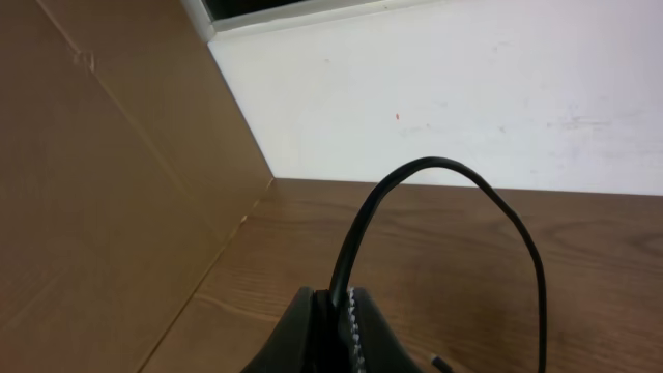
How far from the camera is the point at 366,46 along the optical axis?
556mm

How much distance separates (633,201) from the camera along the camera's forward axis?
0.553 metres

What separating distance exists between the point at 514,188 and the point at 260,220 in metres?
0.536

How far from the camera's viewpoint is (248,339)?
55.9 centimetres

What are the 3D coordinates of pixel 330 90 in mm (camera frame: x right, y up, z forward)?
(-6, 182, 638)

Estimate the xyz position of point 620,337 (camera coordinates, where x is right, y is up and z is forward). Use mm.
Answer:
(361, -190, 421)

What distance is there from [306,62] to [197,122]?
0.778 ft

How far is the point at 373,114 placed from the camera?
0.640 metres

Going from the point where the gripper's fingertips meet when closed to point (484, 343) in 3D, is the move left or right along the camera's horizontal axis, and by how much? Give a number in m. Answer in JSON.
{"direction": "right", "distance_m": 0.207}

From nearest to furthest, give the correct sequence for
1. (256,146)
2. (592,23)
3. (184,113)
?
(592,23) → (184,113) → (256,146)

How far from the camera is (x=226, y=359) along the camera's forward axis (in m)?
0.543

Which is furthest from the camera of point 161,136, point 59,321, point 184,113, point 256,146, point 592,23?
point 256,146

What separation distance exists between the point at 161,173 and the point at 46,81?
0.204 meters

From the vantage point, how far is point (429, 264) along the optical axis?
0.572 m

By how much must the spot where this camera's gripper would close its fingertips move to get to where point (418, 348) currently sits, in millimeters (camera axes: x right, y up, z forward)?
(120, -196, 381)

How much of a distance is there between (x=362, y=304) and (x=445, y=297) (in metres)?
0.492

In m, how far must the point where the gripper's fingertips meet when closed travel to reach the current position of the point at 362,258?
0.535

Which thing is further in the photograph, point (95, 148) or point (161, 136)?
point (161, 136)

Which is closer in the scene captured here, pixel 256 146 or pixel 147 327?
pixel 147 327

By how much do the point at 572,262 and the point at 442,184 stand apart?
0.865 feet

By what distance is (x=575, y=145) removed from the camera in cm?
54.2

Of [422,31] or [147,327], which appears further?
[147,327]

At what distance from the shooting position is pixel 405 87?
1.905 feet

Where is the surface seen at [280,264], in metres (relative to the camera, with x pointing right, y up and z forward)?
(-0.106, -0.153, 0.661)

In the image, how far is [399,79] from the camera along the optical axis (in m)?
0.574

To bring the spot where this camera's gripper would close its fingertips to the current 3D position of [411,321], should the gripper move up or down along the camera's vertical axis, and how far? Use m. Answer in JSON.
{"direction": "down", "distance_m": 0.170}

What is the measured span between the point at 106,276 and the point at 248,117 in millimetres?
420
